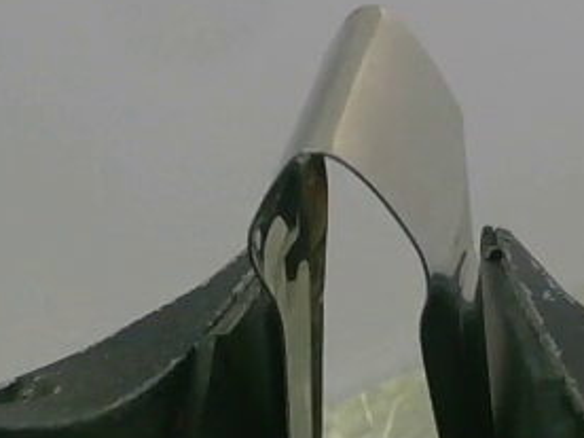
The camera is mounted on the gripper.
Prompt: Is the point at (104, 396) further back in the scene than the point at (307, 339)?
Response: No

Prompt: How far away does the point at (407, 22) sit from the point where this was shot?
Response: 45.9 centimeters

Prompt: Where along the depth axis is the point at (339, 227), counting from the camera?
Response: 52.8 centimeters

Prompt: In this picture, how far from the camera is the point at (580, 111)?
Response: 55.5 centimeters

